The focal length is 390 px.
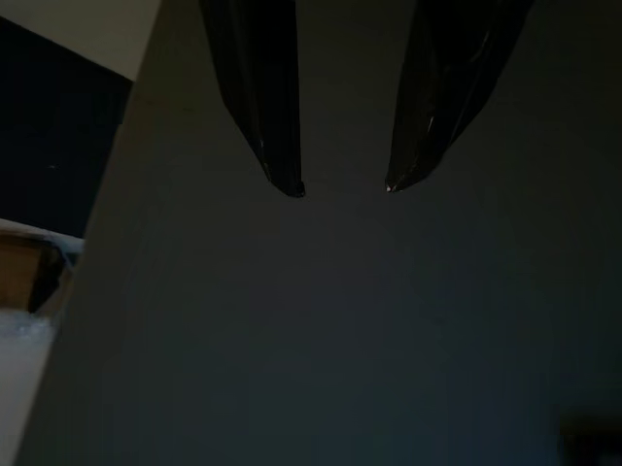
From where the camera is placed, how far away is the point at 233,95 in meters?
0.07

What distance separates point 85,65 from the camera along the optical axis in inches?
35.68

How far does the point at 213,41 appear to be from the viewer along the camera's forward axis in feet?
0.23

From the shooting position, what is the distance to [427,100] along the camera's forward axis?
0.249 feet

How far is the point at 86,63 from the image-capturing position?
90.2 cm

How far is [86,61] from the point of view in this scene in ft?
2.95
